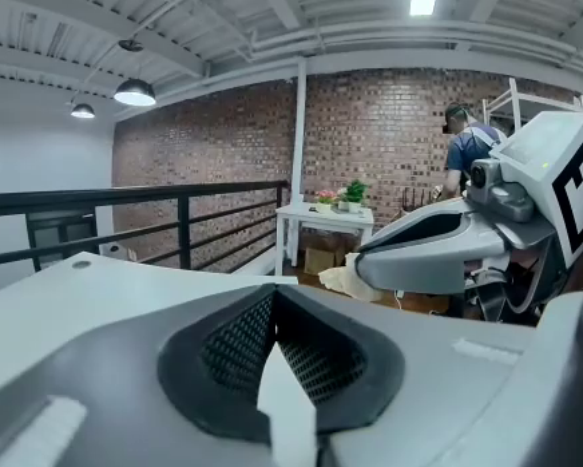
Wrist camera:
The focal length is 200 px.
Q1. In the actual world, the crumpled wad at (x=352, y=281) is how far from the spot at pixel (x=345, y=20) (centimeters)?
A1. 289.4 cm

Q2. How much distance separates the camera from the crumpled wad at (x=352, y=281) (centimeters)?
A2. 15.6 cm

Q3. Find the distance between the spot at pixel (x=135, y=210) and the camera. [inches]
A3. 169.8 in

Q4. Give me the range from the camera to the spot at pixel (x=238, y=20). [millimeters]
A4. 1574 mm

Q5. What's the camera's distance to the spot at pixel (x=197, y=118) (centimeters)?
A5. 296.7 cm

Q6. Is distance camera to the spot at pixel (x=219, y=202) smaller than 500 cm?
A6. Yep

